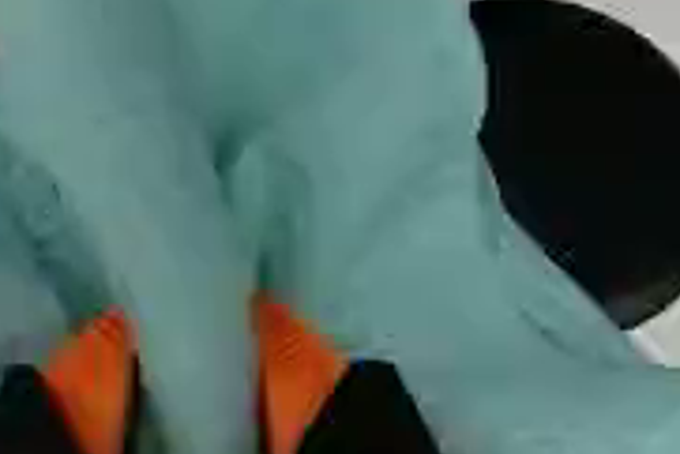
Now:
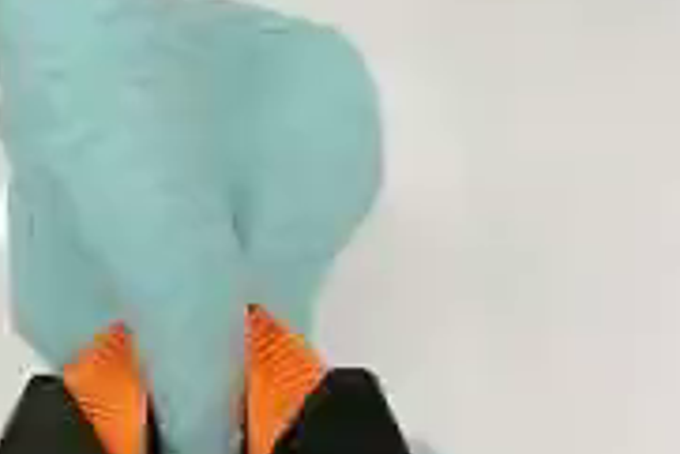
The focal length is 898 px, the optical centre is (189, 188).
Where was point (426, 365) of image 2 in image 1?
out of view
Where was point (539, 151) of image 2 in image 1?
out of view
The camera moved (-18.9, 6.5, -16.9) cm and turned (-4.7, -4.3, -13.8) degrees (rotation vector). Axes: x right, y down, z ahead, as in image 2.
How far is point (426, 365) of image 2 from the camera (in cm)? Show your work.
Same point in image 1: out of view, so can't triangulate
Depth ≈ 35.0 cm
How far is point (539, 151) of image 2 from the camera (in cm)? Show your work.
Same point in image 1: out of view, so can't triangulate
Depth ≈ 37.1 cm
